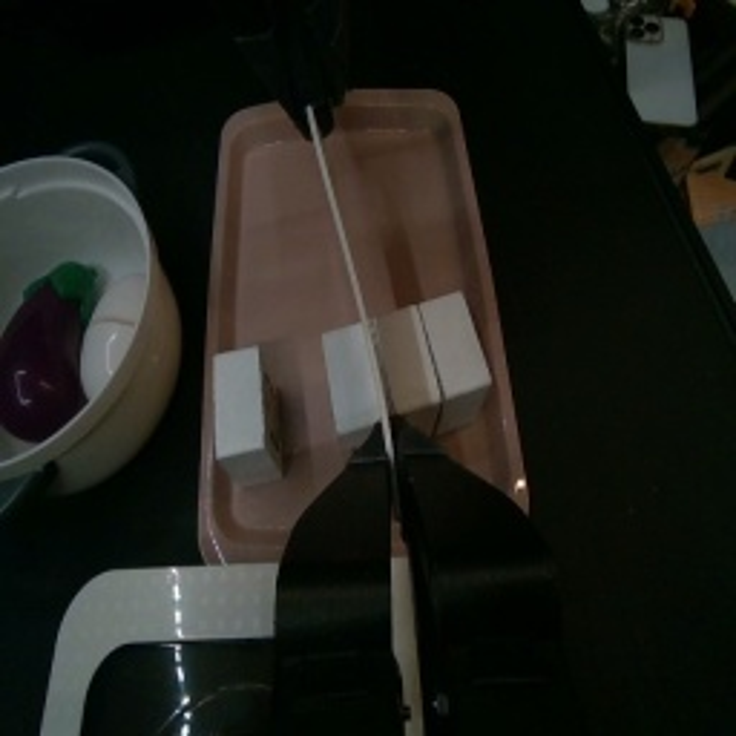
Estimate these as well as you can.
1. Can you tell how far the surface at (547, 424) is from the camera? In centimetres, please. Answer in JSON.
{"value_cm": 23.1}
2. depth of the tray at (274, 231)
In centimetres, please. Answer in JSON.
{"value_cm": 26.7}
3. The surface at (656, 73) nearer to the lens than the surface at (329, 283)? Answer in JSON.
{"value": false}
4. For this image, is the camera closer to the surface at (360, 41) or not, when compared with the surface at (449, 277)? Answer in JSON.
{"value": false}
